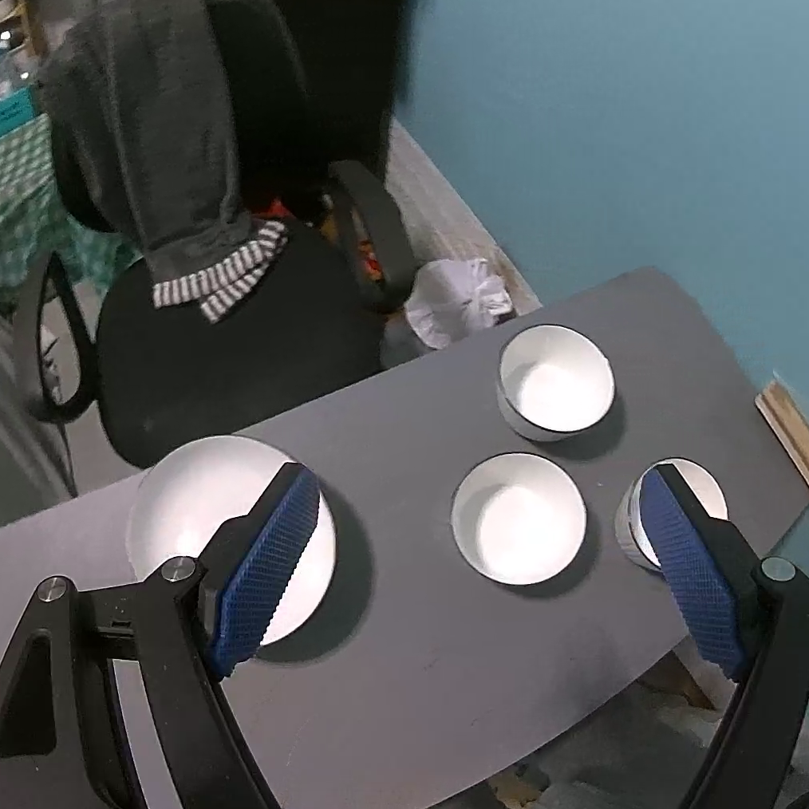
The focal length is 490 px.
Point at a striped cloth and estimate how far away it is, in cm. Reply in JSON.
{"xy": [220, 286], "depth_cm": 68.4}
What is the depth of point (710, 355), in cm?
54.2
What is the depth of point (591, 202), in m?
0.669
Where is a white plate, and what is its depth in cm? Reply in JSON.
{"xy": [211, 481], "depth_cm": 34.3}
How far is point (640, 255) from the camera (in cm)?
63.4
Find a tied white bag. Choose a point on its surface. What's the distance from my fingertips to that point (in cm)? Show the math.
Where the fingertips would meet: pixel (476, 464), depth: about 13.1 cm
Tied white bag: pixel (459, 297), depth: about 89.8 cm
Forward = object depth - fingertip depth = 89.8 - 13.1 = 76.7 cm
Right of the fingertips: about -3.2 cm
Down from the fingertips: about -10.6 cm
Distance = sqrt(forward^2 + right^2 + down^2) = sqrt(76.7^2 + (-3.2)^2 + (-10.6)^2) = 77.5 cm
